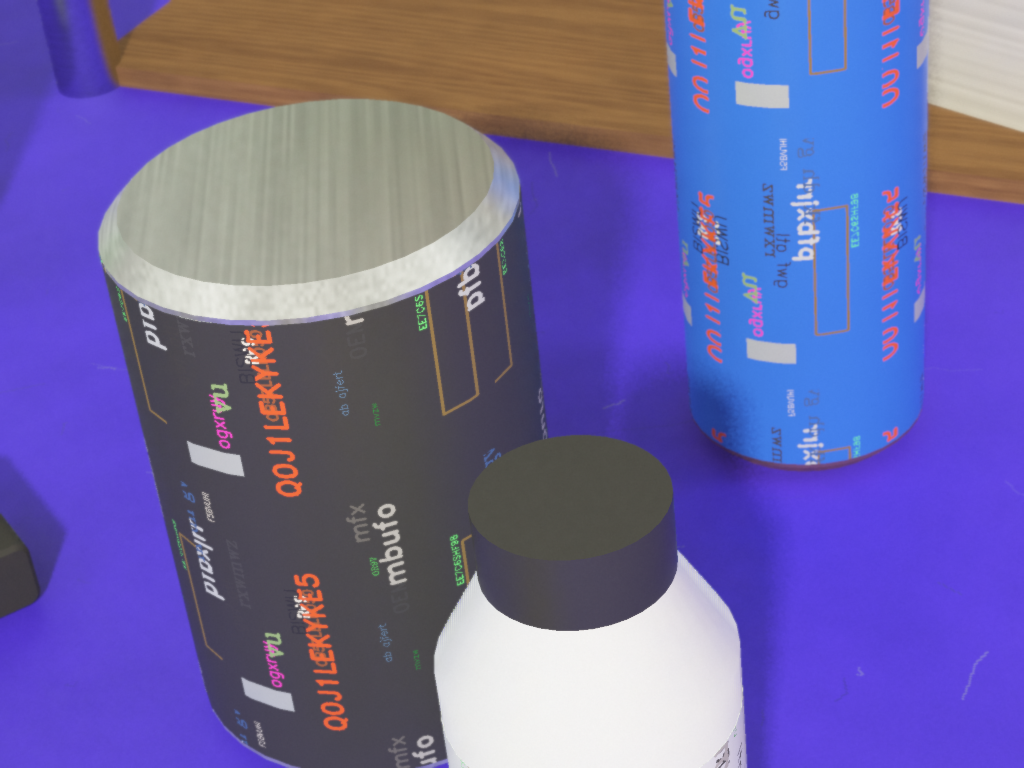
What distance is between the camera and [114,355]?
53.1 cm

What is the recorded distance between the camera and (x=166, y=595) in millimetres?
449

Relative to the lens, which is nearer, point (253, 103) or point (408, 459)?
point (408, 459)

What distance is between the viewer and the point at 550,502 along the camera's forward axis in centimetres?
30.3

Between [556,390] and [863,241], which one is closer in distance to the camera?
[863,241]

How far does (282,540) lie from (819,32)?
141 millimetres

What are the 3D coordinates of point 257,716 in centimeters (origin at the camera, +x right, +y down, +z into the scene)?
(-4.8, 6.2, 39.2)

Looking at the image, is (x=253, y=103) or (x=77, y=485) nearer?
(x=77, y=485)

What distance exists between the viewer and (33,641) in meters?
0.441

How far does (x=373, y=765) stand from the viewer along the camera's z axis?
1.279 ft

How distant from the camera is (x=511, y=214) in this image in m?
0.355

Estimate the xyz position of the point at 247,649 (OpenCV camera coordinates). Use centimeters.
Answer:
(-4.8, 4.8, 38.2)

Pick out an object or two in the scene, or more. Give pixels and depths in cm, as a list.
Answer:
- can (325, 404): 34.4 cm

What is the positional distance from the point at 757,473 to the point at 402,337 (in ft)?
0.476

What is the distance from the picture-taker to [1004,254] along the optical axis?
0.529 metres

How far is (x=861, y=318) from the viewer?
1.435 ft

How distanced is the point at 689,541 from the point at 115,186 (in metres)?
0.241

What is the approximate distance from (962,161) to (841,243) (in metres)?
0.145
